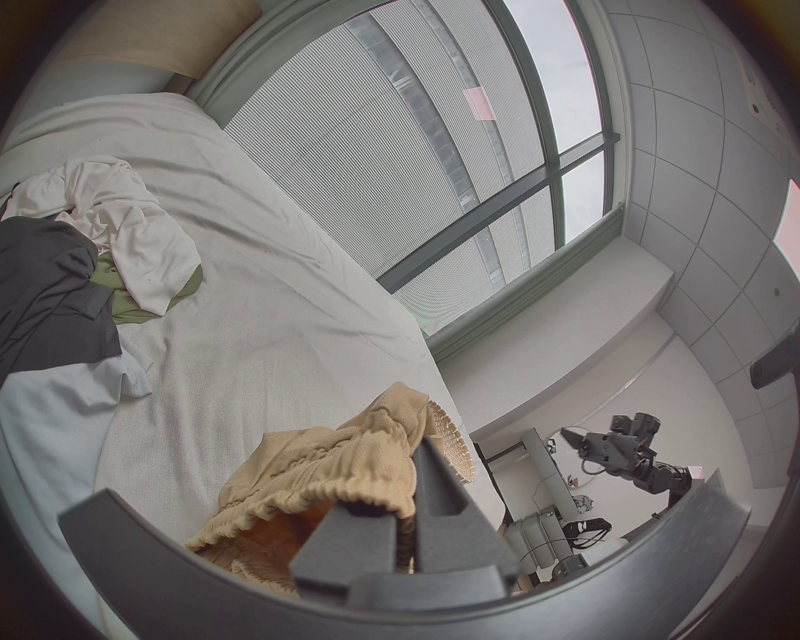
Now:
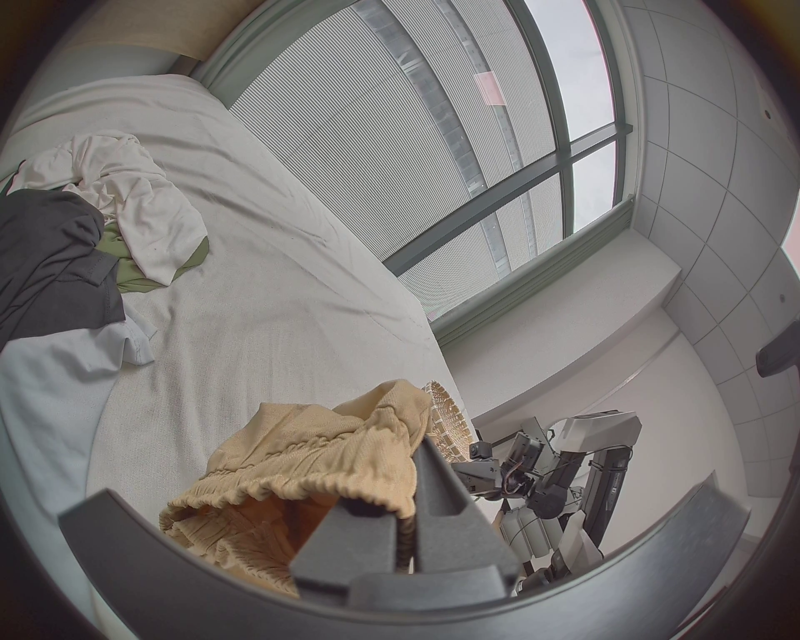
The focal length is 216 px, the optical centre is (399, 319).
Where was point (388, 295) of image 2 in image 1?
[383, 313]
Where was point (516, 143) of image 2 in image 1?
[506, 157]
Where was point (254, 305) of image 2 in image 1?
[248, 332]
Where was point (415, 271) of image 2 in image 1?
[410, 287]
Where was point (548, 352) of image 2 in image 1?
[545, 363]
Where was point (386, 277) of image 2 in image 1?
[380, 295]
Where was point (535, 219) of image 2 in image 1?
[527, 231]
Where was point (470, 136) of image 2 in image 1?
[461, 152]
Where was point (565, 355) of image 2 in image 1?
[562, 365]
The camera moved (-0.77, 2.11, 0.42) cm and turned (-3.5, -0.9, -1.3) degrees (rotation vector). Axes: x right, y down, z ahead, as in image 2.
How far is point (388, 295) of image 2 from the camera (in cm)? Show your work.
Match in image 1: (383, 313)
Lens distortion: small
With the camera's turn undone = (383, 313) rotated by (3.5, 0.9, 1.3) degrees = (387, 299)
Shift in y = 299 − 295 = 4 px, too small to triangulate
Depth by eye ≈ 105.7 cm
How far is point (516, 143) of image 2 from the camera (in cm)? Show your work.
Match in image 1: (506, 157)
Lens distortion: too large to triangulate
Depth by eye ≈ 107.4 cm
